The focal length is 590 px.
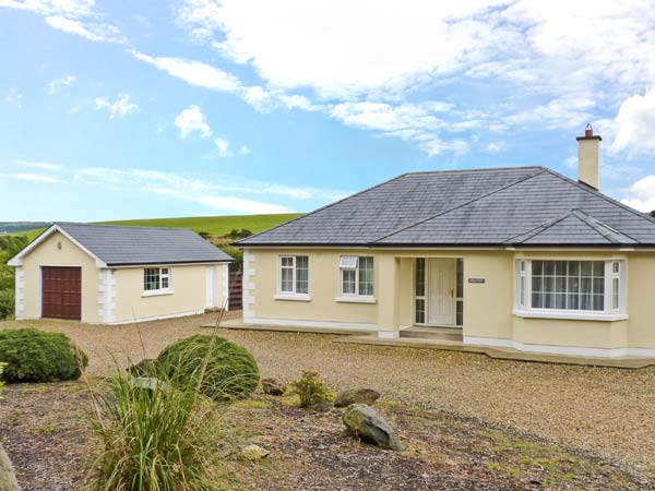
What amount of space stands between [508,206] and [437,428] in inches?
408

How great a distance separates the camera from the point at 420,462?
19.8 ft

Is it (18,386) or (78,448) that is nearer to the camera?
(78,448)

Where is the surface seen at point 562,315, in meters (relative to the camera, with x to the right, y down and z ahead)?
(5.68, 1.70, 14.16)

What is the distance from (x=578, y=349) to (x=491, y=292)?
2.48 m

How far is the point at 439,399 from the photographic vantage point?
996 cm

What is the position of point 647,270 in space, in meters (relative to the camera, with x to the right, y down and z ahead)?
(7.84, 0.60, 14.36)

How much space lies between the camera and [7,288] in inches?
1056

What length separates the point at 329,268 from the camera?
18.4m

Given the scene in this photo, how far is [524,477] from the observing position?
5980mm

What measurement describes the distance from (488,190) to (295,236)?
21.2 feet

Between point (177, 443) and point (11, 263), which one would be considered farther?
point (11, 263)

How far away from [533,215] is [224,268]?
14.7 metres

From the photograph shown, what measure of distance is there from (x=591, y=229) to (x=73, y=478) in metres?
12.7

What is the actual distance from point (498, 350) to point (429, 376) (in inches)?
139

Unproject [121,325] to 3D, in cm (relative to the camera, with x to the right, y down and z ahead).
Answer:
(-722, 281, 2058)

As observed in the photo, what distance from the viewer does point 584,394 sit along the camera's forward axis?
423 inches

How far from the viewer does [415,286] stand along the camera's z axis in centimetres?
1797

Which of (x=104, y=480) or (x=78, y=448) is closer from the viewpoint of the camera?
(x=104, y=480)

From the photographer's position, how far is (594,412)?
946 centimetres

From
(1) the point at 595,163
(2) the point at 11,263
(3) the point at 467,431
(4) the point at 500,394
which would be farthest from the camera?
(2) the point at 11,263

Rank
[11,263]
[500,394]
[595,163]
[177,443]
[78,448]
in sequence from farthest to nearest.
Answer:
1. [11,263]
2. [595,163]
3. [500,394]
4. [78,448]
5. [177,443]

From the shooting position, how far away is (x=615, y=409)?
9.72m
